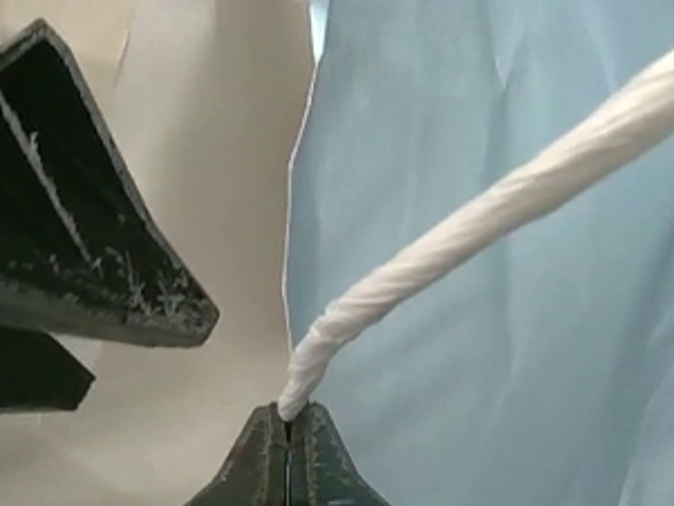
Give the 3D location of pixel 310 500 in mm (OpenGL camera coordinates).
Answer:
(-3, -28, -99)

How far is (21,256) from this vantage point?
17.0 cm

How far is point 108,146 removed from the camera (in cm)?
19.6

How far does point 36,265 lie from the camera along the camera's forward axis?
172 mm

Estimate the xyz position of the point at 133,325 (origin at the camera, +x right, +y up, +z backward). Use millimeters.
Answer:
(-45, -16, -191)

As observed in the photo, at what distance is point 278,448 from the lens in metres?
0.120

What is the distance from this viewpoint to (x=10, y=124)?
0.171 meters

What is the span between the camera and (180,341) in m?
0.204

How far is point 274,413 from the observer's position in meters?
0.138

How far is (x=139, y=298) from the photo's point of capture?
0.194m

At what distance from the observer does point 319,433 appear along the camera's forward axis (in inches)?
4.99
